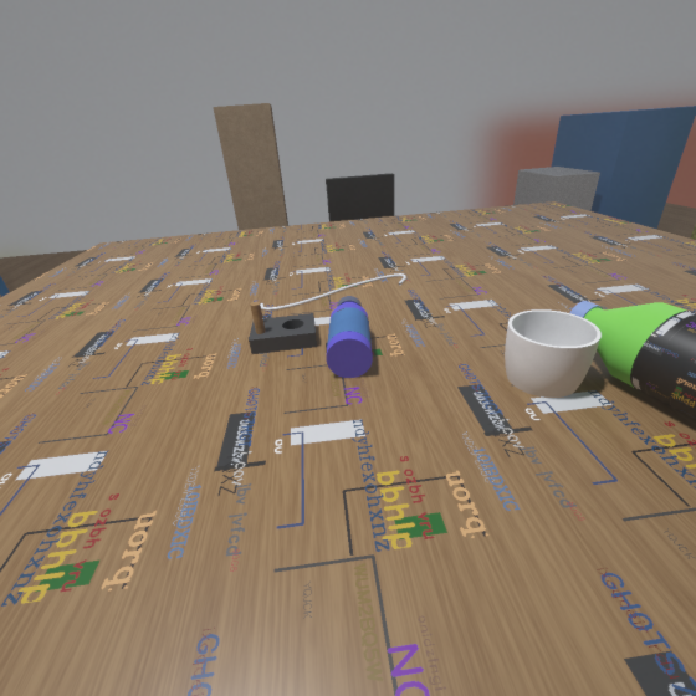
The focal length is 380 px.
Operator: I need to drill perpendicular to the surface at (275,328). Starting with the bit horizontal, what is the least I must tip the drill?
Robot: 90°
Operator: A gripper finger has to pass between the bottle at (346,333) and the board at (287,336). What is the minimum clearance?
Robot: 1.5 centimetres
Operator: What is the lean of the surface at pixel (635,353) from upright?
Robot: 12°
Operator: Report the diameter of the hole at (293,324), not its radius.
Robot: 2.5 centimetres
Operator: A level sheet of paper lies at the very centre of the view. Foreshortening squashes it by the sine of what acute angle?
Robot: 30°
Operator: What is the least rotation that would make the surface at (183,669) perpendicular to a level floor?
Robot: 90°
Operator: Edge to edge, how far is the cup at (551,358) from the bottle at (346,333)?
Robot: 11.6 centimetres
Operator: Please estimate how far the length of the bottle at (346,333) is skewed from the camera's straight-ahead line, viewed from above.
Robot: 2°
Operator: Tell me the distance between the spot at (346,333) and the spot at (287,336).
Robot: 8.4 centimetres
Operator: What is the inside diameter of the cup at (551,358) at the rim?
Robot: 6.3 centimetres
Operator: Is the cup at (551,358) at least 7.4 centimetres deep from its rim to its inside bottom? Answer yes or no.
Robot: no
